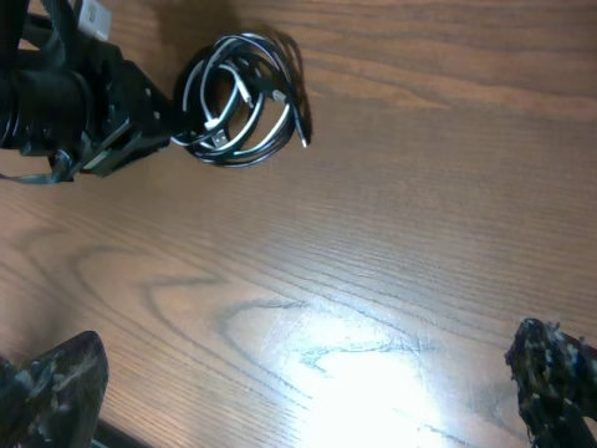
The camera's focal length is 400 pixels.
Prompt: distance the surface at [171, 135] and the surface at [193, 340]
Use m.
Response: Somewhere around 0.201 m.

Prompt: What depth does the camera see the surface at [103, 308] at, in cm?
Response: It's 44.8 cm away.

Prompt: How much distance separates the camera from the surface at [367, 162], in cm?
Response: Roughly 33.0 cm.

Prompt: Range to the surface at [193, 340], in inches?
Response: About 15.8 in from the camera.

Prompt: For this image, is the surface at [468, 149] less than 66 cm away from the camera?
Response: Yes.

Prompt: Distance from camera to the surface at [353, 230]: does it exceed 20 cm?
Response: Yes.

